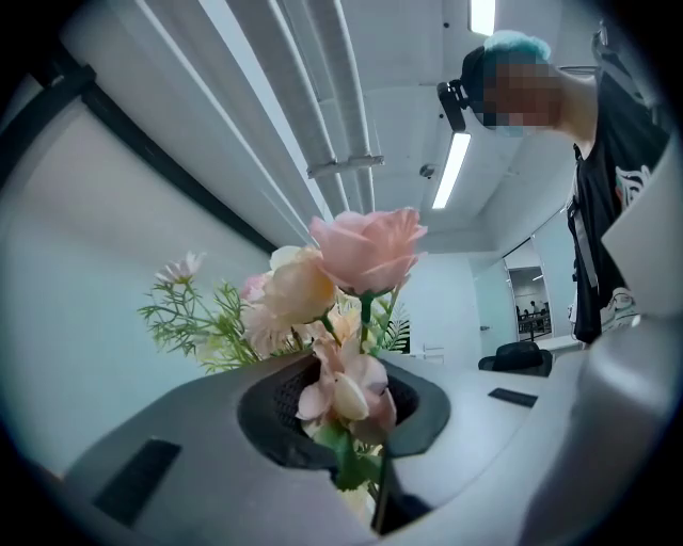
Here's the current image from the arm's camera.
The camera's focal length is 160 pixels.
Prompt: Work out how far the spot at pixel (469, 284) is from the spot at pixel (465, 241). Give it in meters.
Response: 0.98

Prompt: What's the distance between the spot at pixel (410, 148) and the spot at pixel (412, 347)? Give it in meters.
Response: 3.18

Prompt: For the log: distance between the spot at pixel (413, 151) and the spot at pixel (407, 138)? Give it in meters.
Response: 0.25

